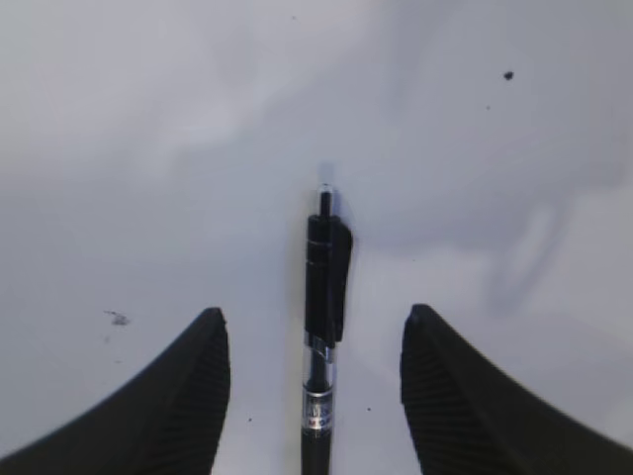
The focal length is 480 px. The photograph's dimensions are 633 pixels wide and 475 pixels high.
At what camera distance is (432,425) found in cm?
9.7

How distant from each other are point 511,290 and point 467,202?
4.0 centimetres

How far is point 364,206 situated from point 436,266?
37 mm

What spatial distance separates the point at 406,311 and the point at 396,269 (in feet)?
0.058

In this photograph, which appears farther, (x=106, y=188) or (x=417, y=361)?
(x=106, y=188)

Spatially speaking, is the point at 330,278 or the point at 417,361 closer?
the point at 417,361

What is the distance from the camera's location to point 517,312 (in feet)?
0.620

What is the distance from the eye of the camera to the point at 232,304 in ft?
0.582

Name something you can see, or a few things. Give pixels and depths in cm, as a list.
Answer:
- pen (324, 287): 16.9 cm

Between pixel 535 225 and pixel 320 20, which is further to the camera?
pixel 535 225

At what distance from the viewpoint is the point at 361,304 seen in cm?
18.2

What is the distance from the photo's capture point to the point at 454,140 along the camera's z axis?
0.169 meters

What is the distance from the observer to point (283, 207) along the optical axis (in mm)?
170

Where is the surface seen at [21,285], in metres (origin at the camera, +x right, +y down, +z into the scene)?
(-0.102, 0.023, 0.168)

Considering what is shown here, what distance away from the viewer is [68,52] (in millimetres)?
151

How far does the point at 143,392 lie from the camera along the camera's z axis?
0.080 m

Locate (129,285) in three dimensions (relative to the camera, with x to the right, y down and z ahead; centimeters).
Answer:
(-6.7, 2.4, 17.2)

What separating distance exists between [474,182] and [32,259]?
0.511 ft
